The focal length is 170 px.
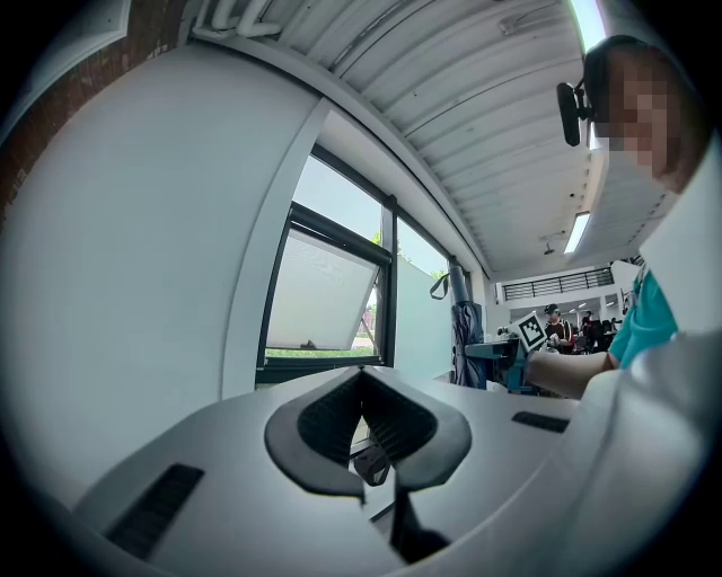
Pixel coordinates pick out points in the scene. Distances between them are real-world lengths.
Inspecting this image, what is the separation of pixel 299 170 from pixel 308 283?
0.655m

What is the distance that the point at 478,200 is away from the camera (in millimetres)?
1754

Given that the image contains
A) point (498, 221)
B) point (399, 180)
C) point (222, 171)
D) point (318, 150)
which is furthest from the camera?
point (498, 221)

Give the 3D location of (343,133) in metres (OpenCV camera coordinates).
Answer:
(-0.124, -1.095, 0.969)

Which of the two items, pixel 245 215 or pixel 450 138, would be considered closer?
pixel 245 215

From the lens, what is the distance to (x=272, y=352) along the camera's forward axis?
986 mm

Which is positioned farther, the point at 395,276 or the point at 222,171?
the point at 395,276

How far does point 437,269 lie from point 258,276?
2.280m

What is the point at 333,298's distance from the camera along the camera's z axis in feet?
3.938

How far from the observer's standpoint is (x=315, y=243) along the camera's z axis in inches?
40.91

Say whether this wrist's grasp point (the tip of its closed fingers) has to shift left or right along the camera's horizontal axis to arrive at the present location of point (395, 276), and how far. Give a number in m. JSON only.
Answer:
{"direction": "right", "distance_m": 0.273}

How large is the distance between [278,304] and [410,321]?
118.4cm

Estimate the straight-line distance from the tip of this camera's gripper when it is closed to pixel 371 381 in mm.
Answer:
18

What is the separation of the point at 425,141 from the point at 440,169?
37.6 centimetres

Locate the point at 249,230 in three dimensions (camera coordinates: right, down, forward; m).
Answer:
(-0.353, -0.180, 0.473)

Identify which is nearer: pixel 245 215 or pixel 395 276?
pixel 245 215

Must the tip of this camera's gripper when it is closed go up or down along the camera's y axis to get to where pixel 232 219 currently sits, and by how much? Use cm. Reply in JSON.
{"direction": "up", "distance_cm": 26.5}

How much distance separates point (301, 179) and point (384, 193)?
0.838 m

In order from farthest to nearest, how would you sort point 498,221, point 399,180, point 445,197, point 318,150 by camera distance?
point 498,221 > point 445,197 > point 399,180 > point 318,150

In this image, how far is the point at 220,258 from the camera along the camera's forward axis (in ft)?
1.334

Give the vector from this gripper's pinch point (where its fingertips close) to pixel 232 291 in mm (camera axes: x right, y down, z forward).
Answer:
(-373, -40, 311)

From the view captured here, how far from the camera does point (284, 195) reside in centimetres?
55.5

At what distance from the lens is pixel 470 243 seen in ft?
7.936

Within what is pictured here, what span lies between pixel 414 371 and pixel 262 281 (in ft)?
5.295

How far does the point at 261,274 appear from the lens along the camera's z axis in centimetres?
47.5

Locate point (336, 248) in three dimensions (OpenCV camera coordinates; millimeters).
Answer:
(-164, -260, 1132)

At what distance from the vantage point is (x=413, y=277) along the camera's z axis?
173.2cm
